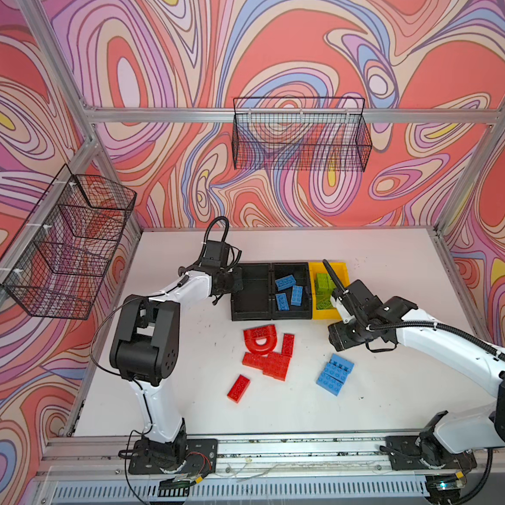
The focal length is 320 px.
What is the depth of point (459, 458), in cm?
73.8
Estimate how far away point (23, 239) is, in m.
0.687
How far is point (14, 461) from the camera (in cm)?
66.6
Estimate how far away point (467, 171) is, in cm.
108.2
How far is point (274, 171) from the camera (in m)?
1.107
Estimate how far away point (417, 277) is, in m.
1.089
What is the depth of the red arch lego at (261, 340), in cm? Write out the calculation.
Actual size ≈ 9.2 cm
Edge pixels: (246, 343), (276, 337)
Size in the image = √((276 - 246)² + (343 - 337)²) = 31 px
Distance = focal length × actual size / size in the image = 320 × 9.2 / 31 = 95.0 cm
